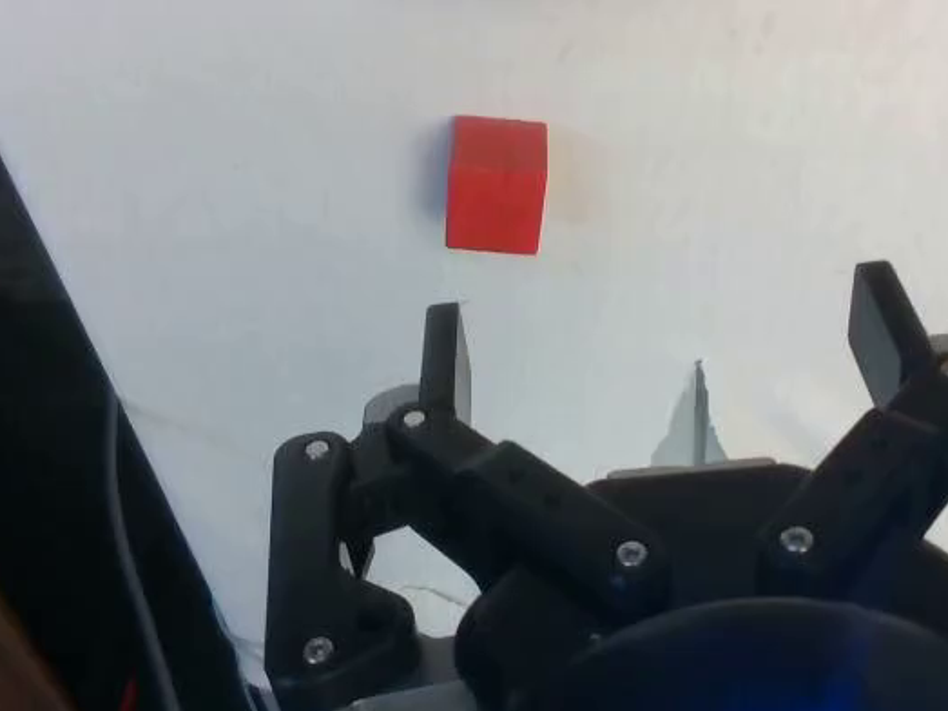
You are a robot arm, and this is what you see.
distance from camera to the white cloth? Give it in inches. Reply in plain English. The range from the camera to the white cloth is 23.0 inches.
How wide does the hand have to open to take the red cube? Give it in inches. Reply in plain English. The breadth of the red cube is about 1.9 inches.
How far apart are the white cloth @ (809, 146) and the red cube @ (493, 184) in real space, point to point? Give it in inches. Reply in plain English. A string stretched from the white cloth to the red cube would measure 6.8 inches.
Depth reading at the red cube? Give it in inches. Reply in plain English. In camera coordinates, the red cube has a depth of 21.4 inches.
